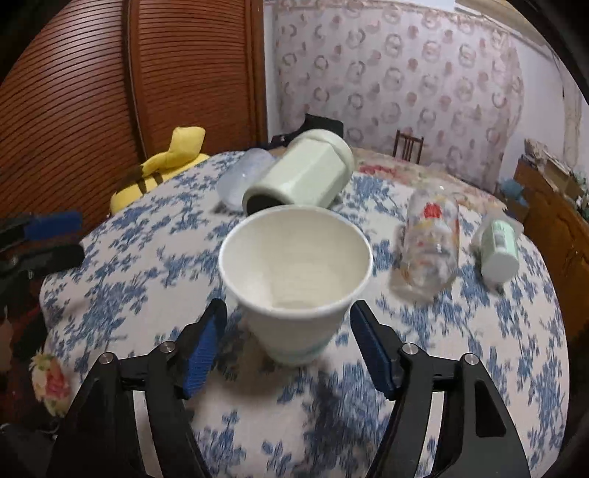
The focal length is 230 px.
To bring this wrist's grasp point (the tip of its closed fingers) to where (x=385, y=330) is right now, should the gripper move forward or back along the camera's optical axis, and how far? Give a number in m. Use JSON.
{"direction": "back", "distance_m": 0.043}

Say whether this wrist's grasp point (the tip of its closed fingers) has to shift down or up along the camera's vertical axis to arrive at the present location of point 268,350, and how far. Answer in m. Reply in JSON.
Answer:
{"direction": "down", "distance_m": 0.026}

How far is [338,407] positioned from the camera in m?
0.112

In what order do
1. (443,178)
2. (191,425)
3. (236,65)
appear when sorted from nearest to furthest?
(191,425), (236,65), (443,178)

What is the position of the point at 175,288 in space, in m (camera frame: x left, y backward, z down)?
(0.103, -0.186, 0.041)

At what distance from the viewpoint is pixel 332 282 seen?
0.423ft

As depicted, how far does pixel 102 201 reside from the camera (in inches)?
23.86

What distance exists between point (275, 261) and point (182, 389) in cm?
9.0

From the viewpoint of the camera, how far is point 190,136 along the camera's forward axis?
1.942ft

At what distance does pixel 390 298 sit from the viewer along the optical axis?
175mm

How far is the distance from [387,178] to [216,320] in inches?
42.45

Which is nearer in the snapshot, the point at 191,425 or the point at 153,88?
the point at 191,425

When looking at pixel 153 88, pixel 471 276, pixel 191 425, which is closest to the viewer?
pixel 191 425

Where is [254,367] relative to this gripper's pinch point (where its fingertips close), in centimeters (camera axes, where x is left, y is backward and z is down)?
(2.4, -0.7, 4.7)

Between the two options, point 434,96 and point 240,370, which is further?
point 434,96

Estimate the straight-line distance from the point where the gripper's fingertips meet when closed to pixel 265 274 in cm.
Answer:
2.4

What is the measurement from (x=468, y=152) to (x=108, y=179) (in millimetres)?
2369

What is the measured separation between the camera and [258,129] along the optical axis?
1.253m

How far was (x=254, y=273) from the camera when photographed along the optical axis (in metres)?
0.125

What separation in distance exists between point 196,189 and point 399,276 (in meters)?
0.309

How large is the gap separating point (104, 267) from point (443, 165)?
220.0 cm

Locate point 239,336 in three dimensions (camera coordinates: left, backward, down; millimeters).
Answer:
(36, -154, 68)

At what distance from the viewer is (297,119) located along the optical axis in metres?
1.979

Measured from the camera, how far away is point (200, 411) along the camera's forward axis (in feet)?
0.355

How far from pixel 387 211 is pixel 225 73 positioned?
1082 mm

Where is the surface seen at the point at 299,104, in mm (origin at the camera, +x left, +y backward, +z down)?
(-109, -1868, -1329)

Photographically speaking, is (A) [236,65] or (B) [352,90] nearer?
(A) [236,65]
